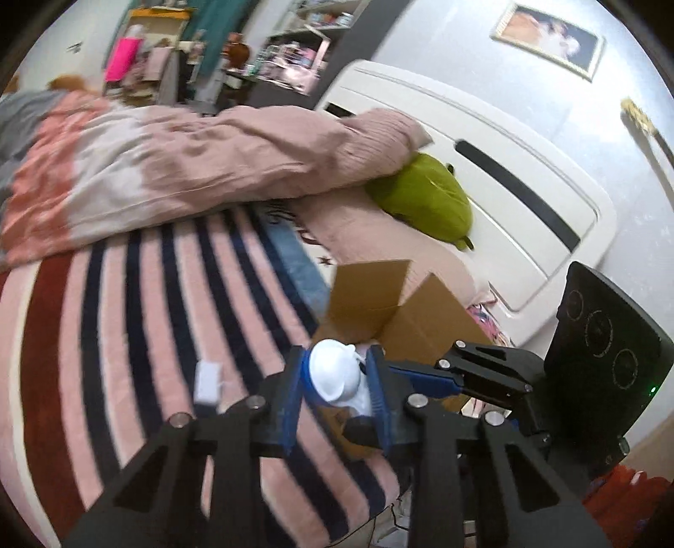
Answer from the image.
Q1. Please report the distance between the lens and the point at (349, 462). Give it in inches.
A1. 10.6

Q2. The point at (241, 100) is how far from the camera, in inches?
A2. 46.6

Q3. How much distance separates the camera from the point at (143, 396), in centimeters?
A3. 21.0

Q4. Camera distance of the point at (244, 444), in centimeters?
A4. 6.0

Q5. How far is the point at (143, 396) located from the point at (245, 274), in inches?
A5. 10.5

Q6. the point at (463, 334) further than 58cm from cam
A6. no

